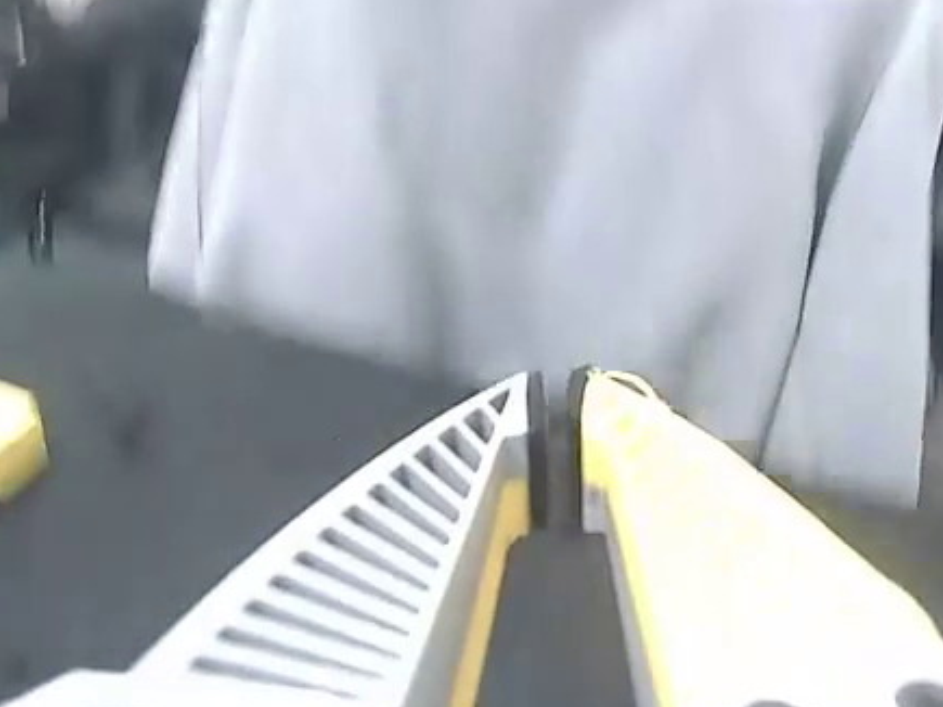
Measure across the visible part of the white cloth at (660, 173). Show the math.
Real span ≈ 49.5 cm
Edge pixels: (194, 67), (926, 234)
Span in the image = sqrt((926 - 194)^2 + (234 - 67)^2) = 751 px
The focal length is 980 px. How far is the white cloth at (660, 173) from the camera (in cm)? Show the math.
Distance = focal length * real span / span in the image = 980 * 49.5 / 751 = 64.6 cm
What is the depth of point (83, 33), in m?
1.463
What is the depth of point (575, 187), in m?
0.646
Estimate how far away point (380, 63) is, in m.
0.625
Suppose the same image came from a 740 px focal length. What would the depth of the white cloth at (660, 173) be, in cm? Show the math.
Distance = focal length * real span / span in the image = 740 * 49.5 / 751 = 48.8 cm
